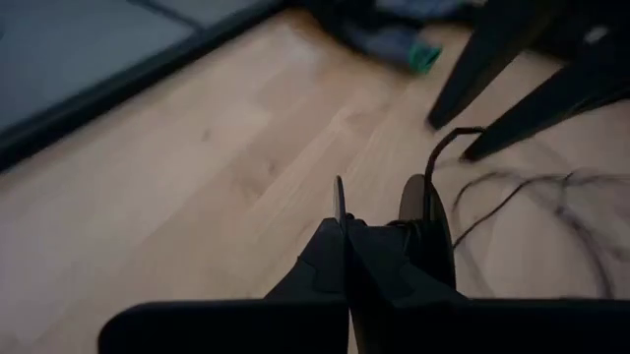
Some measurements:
What's the range from the camera to pixel (250, 20) in mm? A rough figure will do.

408

Estimate the extra distance from the camera to pixel (243, 57) compared with pixel (245, 146). Use mm. A rough figure will do.

87

camera to pixel (320, 204) distance pls
Use mm. A rough figure will do.

254

